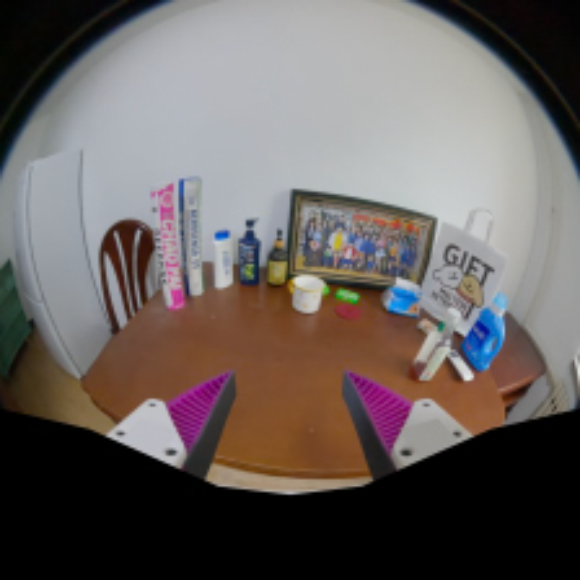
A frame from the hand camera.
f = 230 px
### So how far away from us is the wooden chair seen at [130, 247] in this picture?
0.884 m

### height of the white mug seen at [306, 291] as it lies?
0.089 m

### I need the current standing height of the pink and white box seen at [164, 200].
0.354 m

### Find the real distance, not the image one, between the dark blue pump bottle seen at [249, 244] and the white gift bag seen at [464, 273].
0.757 m

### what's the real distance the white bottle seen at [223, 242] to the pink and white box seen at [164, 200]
0.252 m

